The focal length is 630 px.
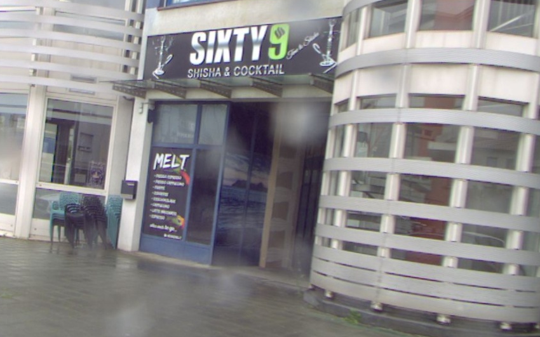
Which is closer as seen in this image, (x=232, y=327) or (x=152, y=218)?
(x=232, y=327)

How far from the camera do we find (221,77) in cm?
1037

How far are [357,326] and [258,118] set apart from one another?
19.7 ft

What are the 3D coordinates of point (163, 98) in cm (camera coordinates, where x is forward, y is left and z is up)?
(1270, 218, 139)

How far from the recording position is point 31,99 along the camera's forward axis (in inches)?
523

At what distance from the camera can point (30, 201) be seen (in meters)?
13.2

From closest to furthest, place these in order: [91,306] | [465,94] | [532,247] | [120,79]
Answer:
[91,306], [465,94], [532,247], [120,79]

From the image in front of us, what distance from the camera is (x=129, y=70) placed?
13.8 metres

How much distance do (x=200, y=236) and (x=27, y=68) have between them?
518 centimetres

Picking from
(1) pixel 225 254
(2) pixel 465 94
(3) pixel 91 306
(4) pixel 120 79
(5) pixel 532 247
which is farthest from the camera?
(4) pixel 120 79

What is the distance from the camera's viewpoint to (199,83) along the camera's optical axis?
12.2 m

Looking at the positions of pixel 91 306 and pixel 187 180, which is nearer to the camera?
pixel 91 306

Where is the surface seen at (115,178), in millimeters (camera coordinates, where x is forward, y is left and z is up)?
(13627, 3412, -200)

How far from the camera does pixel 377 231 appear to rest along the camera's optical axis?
9061mm

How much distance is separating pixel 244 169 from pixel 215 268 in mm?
2062

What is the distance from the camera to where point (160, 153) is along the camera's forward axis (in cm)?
1287

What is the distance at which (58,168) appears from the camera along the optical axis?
13.4 metres

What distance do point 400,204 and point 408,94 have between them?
4.10ft

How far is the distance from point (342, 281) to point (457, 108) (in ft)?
8.89

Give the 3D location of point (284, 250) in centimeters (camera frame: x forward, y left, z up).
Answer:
(1384, -28, -171)

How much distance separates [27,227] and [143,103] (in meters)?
3.73

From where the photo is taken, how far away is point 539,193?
906 cm

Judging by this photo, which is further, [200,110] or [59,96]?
[59,96]
